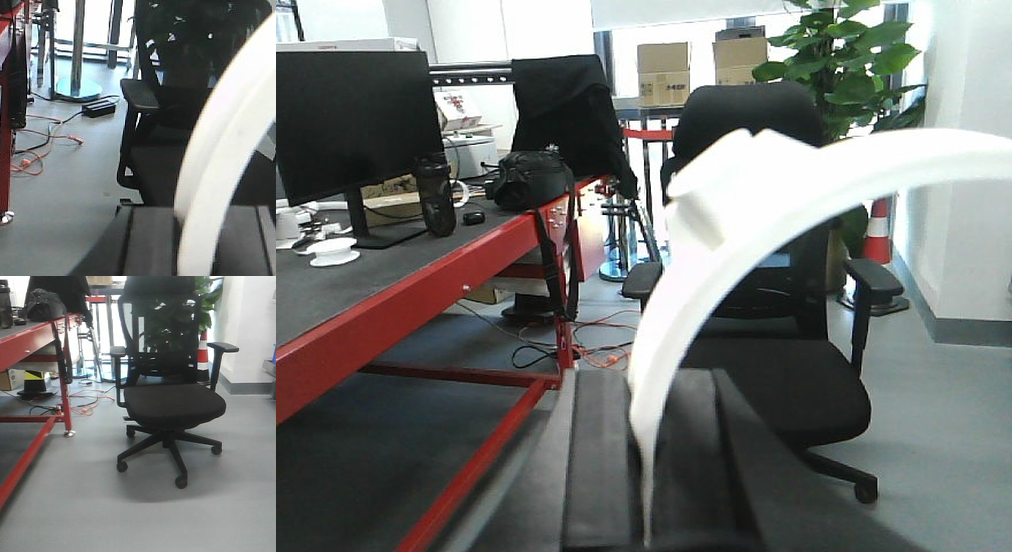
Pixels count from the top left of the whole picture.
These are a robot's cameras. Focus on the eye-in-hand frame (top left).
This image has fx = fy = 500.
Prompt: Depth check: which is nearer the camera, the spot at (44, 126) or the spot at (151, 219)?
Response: the spot at (151, 219)

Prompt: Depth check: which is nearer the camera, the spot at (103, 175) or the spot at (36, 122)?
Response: the spot at (103, 175)

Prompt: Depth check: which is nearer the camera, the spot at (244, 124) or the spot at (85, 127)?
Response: the spot at (244, 124)

